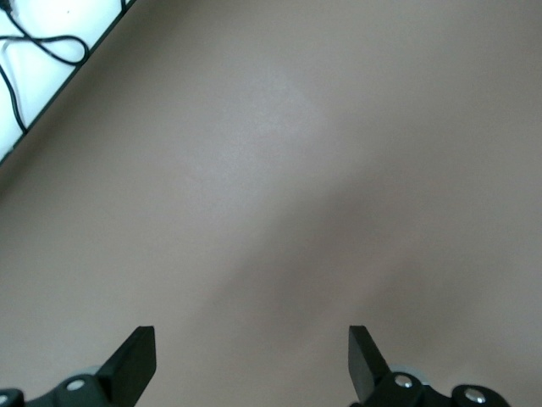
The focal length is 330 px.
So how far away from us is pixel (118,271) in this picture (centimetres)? 48.8
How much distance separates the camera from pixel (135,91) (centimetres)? 47.1
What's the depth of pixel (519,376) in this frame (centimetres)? 49.4
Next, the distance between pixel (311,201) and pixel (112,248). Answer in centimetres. 30.3
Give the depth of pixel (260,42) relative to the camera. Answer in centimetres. 46.2
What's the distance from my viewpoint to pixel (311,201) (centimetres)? 47.7
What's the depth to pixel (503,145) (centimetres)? 46.7
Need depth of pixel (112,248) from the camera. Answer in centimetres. 48.6
